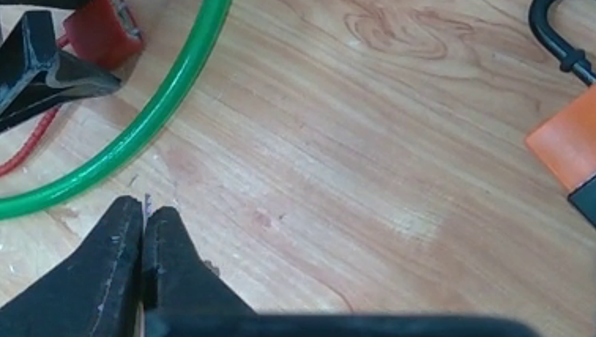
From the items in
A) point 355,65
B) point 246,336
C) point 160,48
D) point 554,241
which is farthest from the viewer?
point 160,48

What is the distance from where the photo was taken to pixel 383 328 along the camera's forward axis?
0.036m

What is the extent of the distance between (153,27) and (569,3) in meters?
0.186

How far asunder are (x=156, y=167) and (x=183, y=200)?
0.073ft

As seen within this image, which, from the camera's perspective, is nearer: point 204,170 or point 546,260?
point 546,260

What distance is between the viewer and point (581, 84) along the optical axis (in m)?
0.281

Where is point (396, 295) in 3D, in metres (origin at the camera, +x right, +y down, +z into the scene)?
(0.039, 0.052, 0.295)

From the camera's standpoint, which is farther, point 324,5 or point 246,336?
point 324,5

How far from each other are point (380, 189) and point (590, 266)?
81 millimetres

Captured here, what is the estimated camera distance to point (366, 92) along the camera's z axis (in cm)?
30.4

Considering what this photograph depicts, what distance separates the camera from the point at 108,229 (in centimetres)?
12.2

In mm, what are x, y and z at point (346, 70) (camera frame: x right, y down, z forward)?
(20, -44, 307)

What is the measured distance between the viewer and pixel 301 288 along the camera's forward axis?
1.004 feet

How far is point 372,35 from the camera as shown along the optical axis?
12.01 inches

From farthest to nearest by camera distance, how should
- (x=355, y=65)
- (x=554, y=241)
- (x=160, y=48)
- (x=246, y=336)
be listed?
1. (x=160, y=48)
2. (x=355, y=65)
3. (x=554, y=241)
4. (x=246, y=336)

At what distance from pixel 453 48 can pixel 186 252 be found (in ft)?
0.697

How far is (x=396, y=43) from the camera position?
0.302 meters

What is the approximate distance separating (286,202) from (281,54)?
0.069 m

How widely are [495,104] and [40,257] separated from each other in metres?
0.235

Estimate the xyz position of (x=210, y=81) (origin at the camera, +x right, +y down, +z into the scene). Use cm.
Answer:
(-4.3, -4.3, 32.6)

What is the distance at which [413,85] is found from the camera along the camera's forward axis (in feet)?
0.980

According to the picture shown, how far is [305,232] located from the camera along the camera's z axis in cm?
30.8

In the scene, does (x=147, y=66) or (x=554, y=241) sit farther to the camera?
(x=147, y=66)
